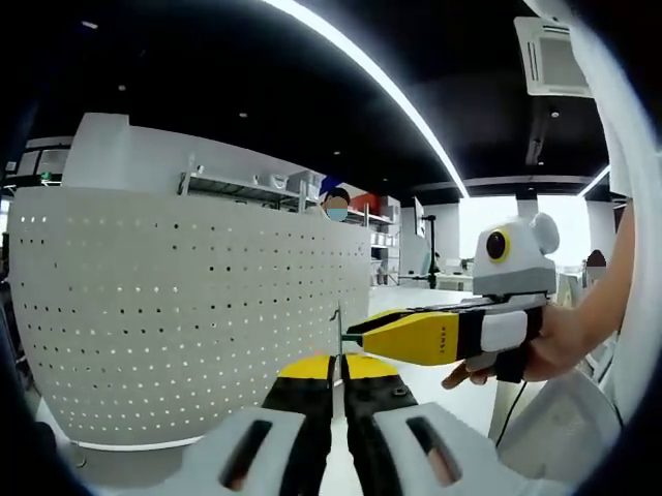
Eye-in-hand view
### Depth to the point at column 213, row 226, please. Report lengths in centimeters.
I'd estimate 25.3 centimeters.

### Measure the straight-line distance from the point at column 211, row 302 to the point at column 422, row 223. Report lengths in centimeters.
approx 221.9 centimeters

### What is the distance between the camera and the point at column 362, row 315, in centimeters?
51.2 centimeters from the camera.

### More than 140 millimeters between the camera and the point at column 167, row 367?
Yes

